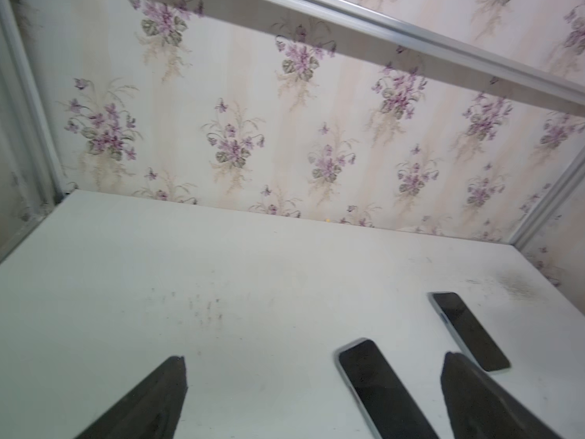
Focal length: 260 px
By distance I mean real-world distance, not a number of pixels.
Pixel (x=170, y=280) lies at a distance from pixel (x=35, y=313) of about 14.9 cm.
In this image, the depth of pixel (x=61, y=419) is roughly 28.4 cm.
Between pixel (x=199, y=308) and pixel (x=225, y=262), the more distant from the lens is pixel (x=225, y=262).
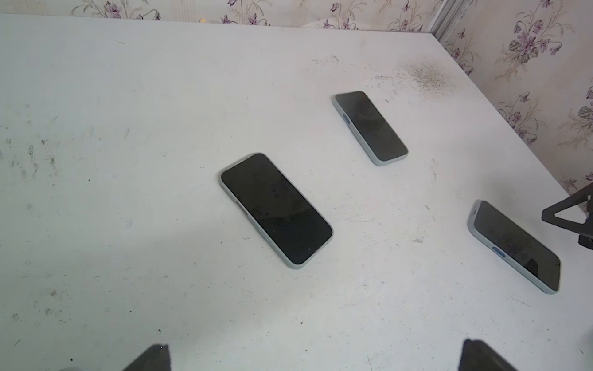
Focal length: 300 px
Pixel (x=540, y=152) lies at a distance from pixel (x=1, y=39) of about 99.9 cm.
In this image, the depth of pixel (x=438, y=61) is roughly 70.6 cm.
Between pixel (x=358, y=198) and pixel (x=222, y=234), the more distant from the lens is pixel (x=358, y=198).
